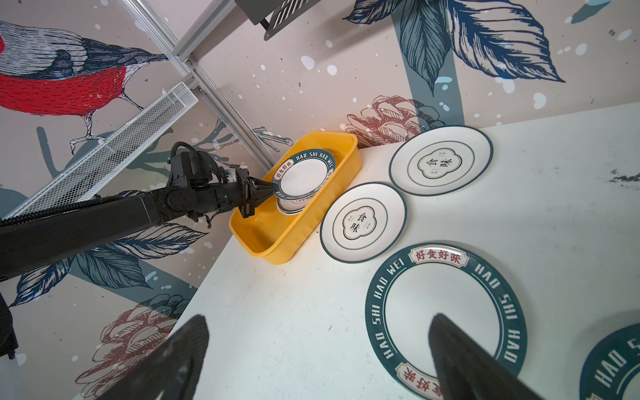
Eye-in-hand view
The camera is 346 mm above the table.
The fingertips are 259 mm off the table.
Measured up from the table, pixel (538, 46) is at 108 mm.
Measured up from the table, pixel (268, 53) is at 289 mm.
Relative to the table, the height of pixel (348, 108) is 103 mm.
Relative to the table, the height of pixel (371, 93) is 120 mm.
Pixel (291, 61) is 252 mm above the table.
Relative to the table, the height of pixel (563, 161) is 0 mm.
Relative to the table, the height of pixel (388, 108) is 76 mm.
